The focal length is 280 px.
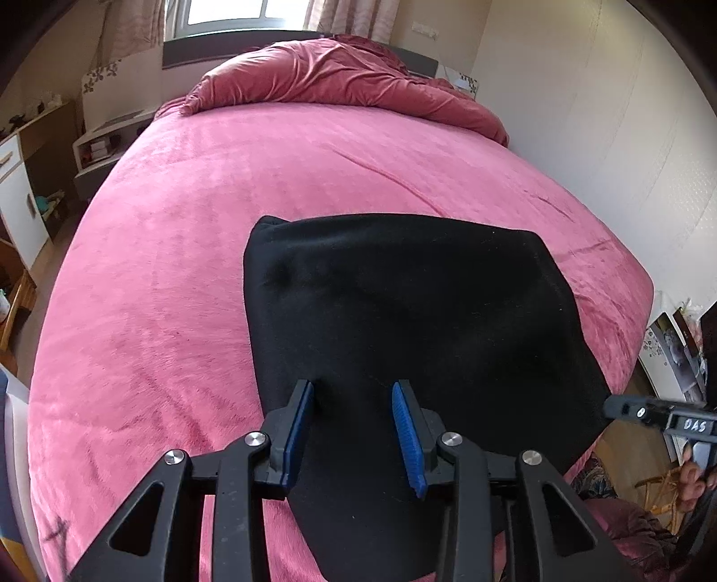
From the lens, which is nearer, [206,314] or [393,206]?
[206,314]

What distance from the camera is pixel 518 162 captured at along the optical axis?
887 millimetres

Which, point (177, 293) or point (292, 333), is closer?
point (292, 333)

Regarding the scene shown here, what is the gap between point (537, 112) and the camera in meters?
1.304

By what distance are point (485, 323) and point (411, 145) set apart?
631 millimetres

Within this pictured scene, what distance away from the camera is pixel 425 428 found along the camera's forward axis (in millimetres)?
82

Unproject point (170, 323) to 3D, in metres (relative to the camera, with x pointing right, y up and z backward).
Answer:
(-0.158, -0.012, -0.205)

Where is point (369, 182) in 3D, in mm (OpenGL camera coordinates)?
(30, 209, -417)

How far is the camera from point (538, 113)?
129.9 centimetres

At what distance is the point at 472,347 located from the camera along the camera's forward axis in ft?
0.559

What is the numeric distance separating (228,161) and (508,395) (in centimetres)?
52.6

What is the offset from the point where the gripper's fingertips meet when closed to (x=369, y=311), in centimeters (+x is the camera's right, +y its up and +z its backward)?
(1.2, 3.4, -3.6)

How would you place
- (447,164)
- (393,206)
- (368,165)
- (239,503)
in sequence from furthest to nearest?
(447,164)
(368,165)
(393,206)
(239,503)

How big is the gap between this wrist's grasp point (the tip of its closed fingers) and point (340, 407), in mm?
14

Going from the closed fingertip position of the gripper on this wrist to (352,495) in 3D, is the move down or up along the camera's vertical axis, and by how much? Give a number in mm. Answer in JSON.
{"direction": "down", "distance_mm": 51}

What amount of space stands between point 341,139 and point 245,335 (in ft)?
1.780

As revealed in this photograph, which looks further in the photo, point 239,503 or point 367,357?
point 367,357

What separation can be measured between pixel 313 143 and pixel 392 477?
0.594 m

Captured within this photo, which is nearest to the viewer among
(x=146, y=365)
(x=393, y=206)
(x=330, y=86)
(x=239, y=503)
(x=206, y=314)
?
(x=239, y=503)

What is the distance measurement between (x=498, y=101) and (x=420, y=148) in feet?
6.331

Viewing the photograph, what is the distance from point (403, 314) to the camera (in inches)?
6.75

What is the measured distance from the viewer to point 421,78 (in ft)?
4.582

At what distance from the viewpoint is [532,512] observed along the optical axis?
42mm

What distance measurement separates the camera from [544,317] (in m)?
0.192

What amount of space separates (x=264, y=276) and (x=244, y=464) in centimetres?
13.4

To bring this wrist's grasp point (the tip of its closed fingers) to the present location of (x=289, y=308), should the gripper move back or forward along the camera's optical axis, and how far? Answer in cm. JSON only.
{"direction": "forward", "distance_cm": 3.3}

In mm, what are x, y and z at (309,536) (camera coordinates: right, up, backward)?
(-20, -108, -99)
